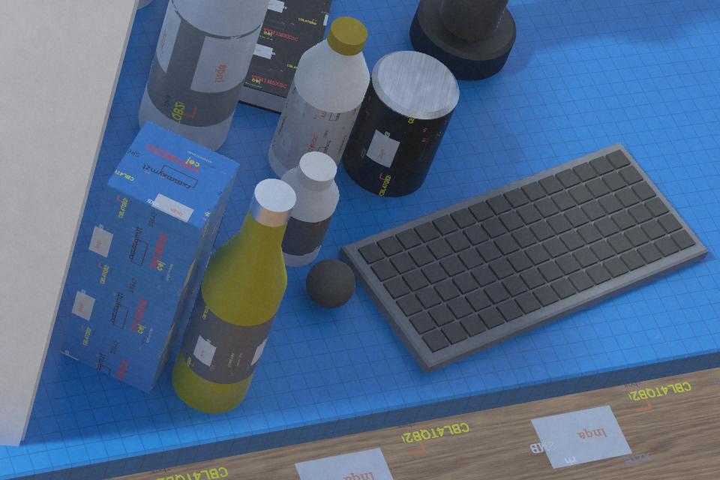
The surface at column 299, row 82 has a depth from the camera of 2.00 meters.
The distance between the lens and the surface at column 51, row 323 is 1.74 meters.
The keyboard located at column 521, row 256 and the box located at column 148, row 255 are 0.40 meters apart.
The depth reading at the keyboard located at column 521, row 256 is 2.06 meters.
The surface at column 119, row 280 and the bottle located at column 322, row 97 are 0.26 meters apart.
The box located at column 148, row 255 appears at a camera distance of 1.79 meters.
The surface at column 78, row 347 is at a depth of 1.89 meters.
